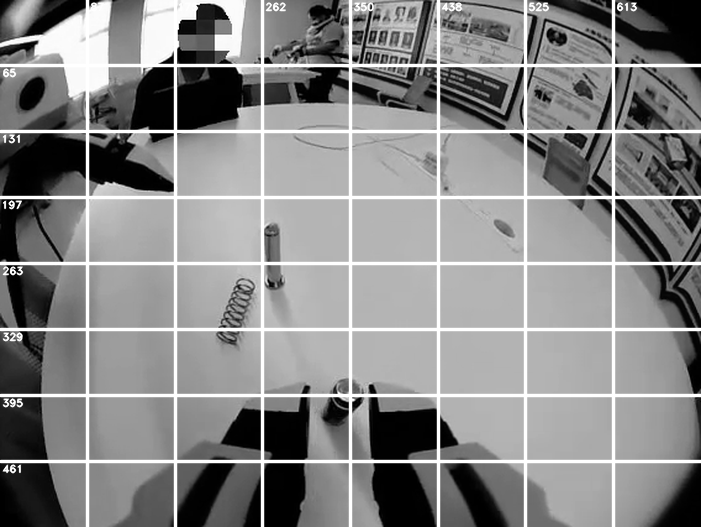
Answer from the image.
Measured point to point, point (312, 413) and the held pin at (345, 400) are 6 cm apart.
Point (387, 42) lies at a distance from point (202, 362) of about 370 cm.
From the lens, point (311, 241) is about 25 cm away.
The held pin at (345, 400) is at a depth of 10 cm.
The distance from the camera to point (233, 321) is 18 cm.
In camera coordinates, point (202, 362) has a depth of 15 cm.
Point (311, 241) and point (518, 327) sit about 23 cm from each other.
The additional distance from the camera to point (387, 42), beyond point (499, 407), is 224 cm.
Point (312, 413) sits 14 cm from the camera.
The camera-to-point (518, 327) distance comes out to 22 cm.
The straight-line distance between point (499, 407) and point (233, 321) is 22 cm.
